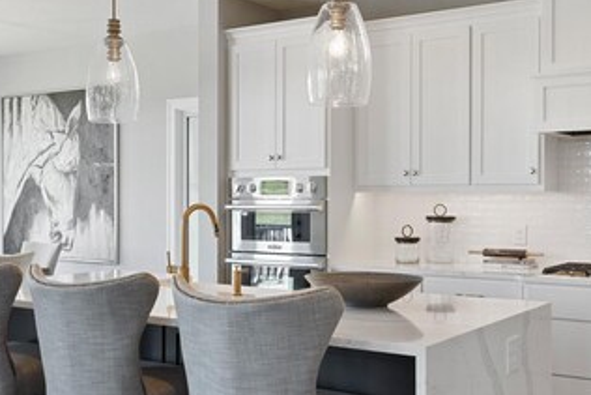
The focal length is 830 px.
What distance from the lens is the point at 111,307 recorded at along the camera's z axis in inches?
101

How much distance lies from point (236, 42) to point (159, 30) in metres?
1.44

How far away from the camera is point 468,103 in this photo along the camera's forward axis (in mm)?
4887

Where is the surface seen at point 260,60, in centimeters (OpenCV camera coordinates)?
(-23, -87, 533)

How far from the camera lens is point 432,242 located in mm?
5242

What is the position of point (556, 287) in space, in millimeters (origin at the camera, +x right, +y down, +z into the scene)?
(1319, 458, 4342)

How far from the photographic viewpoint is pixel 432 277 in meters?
4.68

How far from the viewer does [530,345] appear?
118 inches

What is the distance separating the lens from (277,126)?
17.3 ft

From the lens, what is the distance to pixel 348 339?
2400 millimetres

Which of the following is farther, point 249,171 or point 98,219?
point 98,219

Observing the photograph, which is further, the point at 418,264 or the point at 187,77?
the point at 187,77

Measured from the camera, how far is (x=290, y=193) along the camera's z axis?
518cm

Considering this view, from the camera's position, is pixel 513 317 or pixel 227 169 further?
pixel 227 169

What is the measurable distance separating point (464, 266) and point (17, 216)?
4455 millimetres

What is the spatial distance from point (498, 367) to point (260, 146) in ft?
9.38

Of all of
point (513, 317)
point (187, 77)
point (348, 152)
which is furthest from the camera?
point (187, 77)

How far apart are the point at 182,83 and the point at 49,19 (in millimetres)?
1121

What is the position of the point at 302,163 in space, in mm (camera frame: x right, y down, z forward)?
(36, -208, 5174)

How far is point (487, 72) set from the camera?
15.8 feet

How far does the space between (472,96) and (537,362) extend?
7.02 feet

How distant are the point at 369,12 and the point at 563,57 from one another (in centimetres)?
152

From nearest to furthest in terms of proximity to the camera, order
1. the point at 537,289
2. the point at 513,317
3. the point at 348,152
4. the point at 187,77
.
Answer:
the point at 513,317, the point at 537,289, the point at 348,152, the point at 187,77
